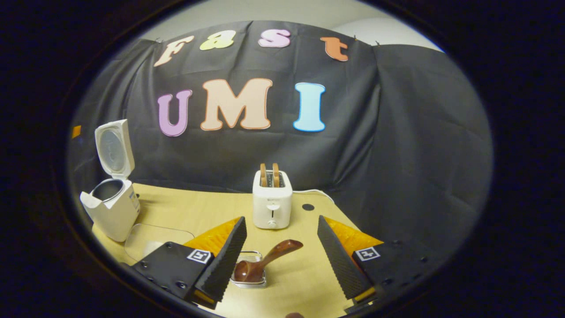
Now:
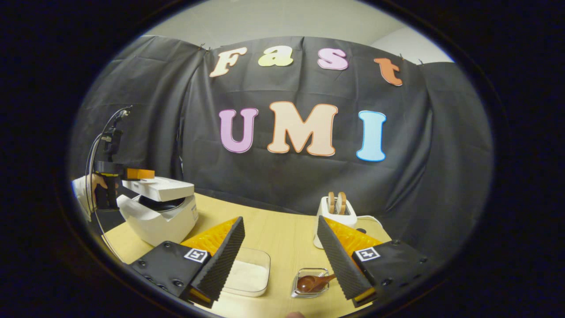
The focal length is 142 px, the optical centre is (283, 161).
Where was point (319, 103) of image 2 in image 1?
[253, 77]
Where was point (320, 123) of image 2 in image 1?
[253, 96]
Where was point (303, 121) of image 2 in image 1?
[236, 96]
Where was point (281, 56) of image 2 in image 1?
[223, 39]
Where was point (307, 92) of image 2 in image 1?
[242, 69]
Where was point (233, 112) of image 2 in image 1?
[170, 96]
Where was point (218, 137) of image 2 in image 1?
[157, 123]
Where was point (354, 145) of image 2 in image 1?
[291, 116]
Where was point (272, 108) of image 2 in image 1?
[204, 87]
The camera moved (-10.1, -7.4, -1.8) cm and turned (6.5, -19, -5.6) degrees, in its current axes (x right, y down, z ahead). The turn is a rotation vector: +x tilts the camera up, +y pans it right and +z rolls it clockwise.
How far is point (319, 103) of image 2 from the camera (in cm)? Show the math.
In image 1: (253, 77)
Lens distortion: too large to triangulate
Depth ≈ 75.9 cm
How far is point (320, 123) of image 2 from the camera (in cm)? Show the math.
In image 1: (253, 96)
Lens distortion: too large to triangulate
Depth ≈ 76.5 cm
